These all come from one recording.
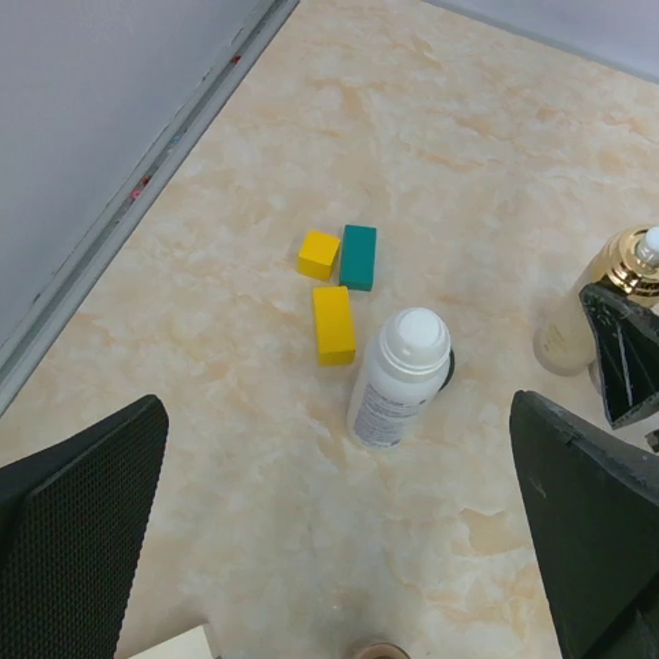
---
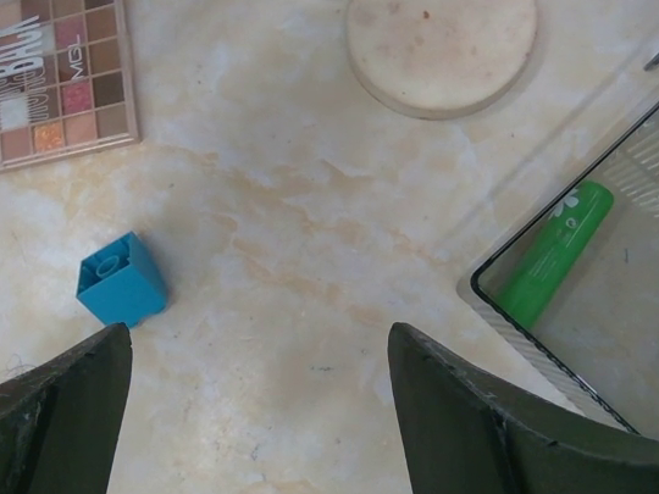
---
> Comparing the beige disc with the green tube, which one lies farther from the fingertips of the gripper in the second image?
beige disc
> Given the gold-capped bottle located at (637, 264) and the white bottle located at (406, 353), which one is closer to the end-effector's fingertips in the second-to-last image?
white bottle
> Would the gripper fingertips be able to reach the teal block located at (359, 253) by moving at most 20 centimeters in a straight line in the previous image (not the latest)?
no
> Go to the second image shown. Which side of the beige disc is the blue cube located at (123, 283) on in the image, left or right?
left
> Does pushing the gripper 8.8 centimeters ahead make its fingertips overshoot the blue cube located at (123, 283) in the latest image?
yes
